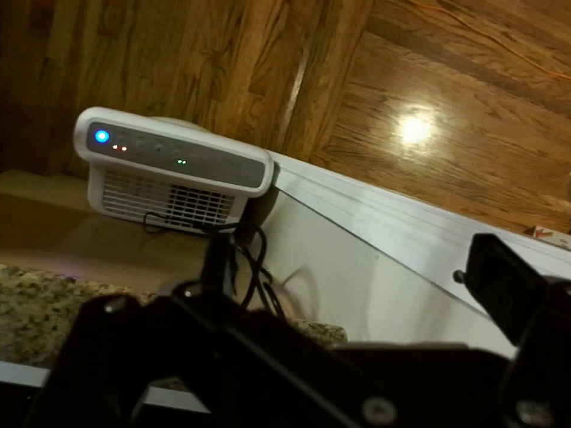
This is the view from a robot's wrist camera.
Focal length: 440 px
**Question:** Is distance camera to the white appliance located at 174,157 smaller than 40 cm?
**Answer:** no

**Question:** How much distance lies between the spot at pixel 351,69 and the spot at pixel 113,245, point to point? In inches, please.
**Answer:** 41.5 in

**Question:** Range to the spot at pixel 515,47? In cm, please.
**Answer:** 168.3 cm

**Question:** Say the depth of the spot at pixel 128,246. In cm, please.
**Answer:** 85.0 cm

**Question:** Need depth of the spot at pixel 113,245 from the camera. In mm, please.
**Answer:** 827 mm

